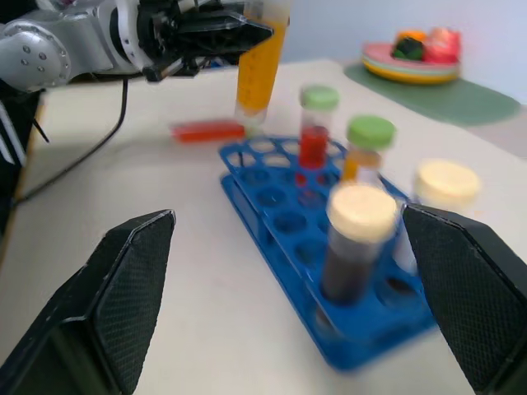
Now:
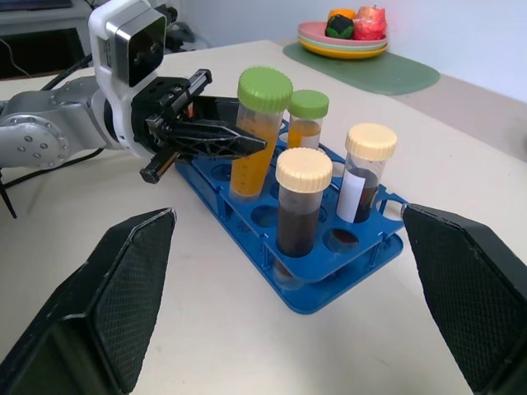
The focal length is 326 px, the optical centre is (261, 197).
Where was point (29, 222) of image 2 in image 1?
[71, 227]
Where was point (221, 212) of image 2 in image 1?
[263, 241]
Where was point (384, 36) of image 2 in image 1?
[457, 61]
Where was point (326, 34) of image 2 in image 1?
[392, 56]
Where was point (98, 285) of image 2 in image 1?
on the gripper
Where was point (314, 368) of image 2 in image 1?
out of view
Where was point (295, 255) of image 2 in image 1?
[340, 304]
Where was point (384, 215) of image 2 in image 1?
hidden
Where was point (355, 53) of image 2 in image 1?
[423, 78]
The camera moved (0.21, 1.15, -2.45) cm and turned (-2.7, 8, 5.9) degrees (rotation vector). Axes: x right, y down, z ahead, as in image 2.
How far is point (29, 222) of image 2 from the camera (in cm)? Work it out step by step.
Match in image 1: (71, 227)
Lens distortion: too large to triangulate
Estimated depth ≈ 30.8 cm
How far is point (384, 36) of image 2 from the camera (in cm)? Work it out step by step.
Match in image 1: (457, 61)
Lens distortion: small
Without the rotation = (457, 61) rotated by (2.7, -8, -5.9) degrees = (388, 36)
Disparity in x = 388 - 384 = 4 px, too small to triangulate
Estimated depth ≈ 70.5 cm
